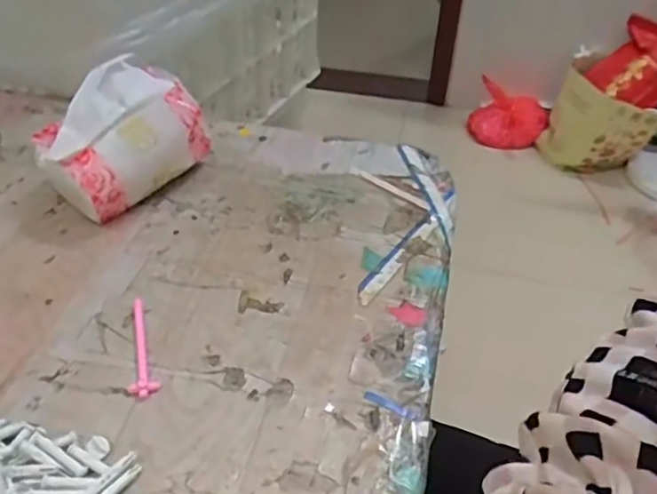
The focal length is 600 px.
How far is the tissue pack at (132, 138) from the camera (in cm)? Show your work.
Edges: (50, 181), (186, 89)
True span ≈ 14.6 cm
Apparent span = √((186 − 50)² + (181 − 89)²) = 164 px
Distance = focal length × true span ÷ apparent span = 600 × 14.6 ÷ 164 = 53.4 cm
